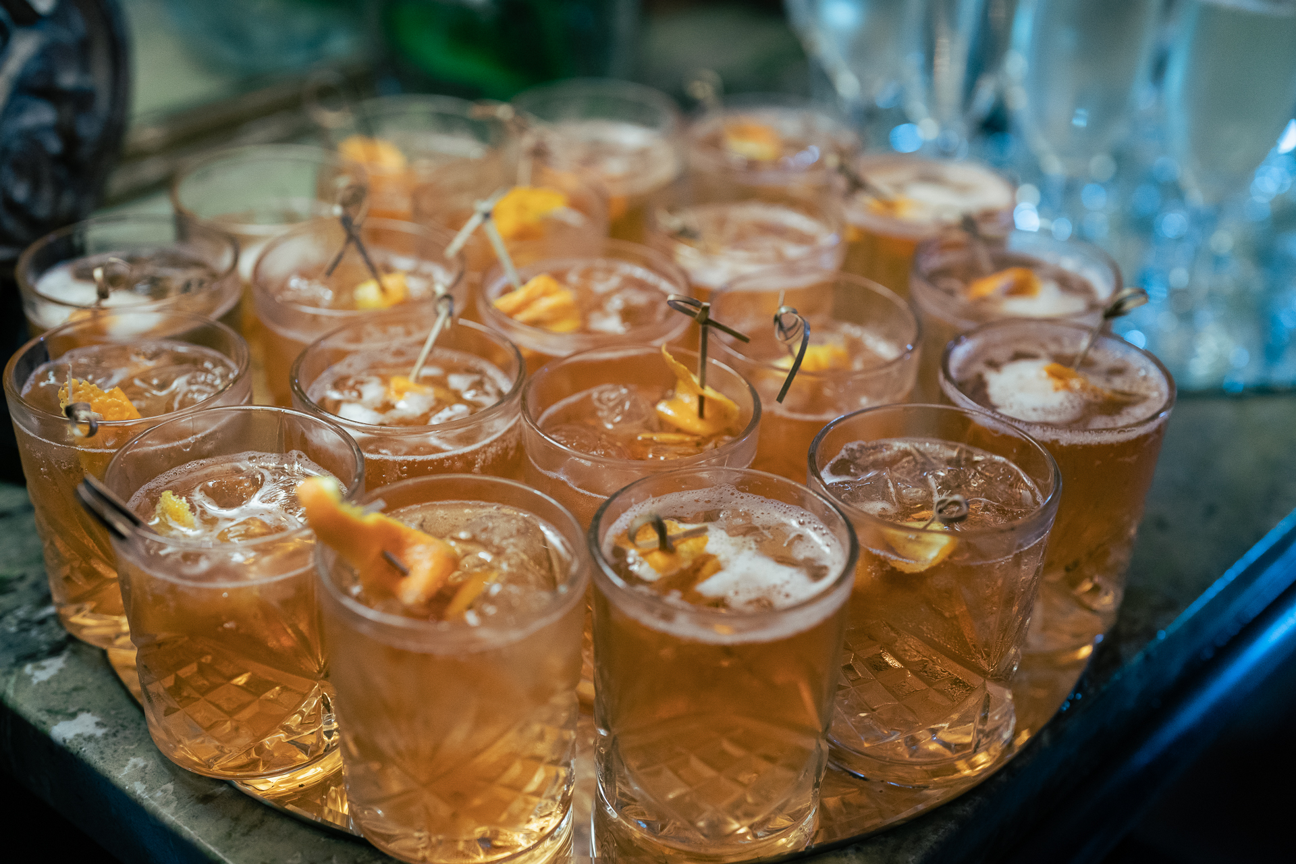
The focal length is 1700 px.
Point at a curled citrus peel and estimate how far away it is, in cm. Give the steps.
Position in the image: (377, 542)
Edge pixels: (297, 491), (441, 586)
Size in pixels = √((441 - 297)² + (586 - 491)²) = 173 px
Real size ≈ 4.8 cm
Distance from the camera = focal length × real size / size in pixels = 1700 × 4.8 / 173 = 47.2 cm
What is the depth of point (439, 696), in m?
0.474
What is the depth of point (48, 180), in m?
0.707
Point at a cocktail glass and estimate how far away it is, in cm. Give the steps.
Position in the image: (935, 584)
Edge pixels: (922, 784), (942, 408)
Size in pixels = √((942 - 922)² + (784 - 408)²) = 377 px
Real size ≈ 11.9 cm
Distance from the camera = focal length × real size / size in pixels = 1700 × 11.9 / 377 = 53.7 cm
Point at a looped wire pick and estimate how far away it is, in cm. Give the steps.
Position in the image: (703, 322)
Edge pixels: (694, 297), (705, 417)
Size in pixels = √((705 - 694)² + (417 - 297)²) = 121 px
Real size ≈ 4.2 cm
Distance from the camera = focal length × real size / size in pixels = 1700 × 4.2 / 121 = 59.0 cm
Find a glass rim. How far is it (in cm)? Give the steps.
Position in the image: (459, 627)
Edge pixels: (319, 578), (586, 552)
Size in pixels = √((586 - 319)² + (578 - 552)²) = 268 px
Real size ≈ 7.4 cm
Distance from the camera = focal length × real size / size in pixels = 1700 × 7.4 / 268 = 46.9 cm
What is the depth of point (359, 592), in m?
0.483
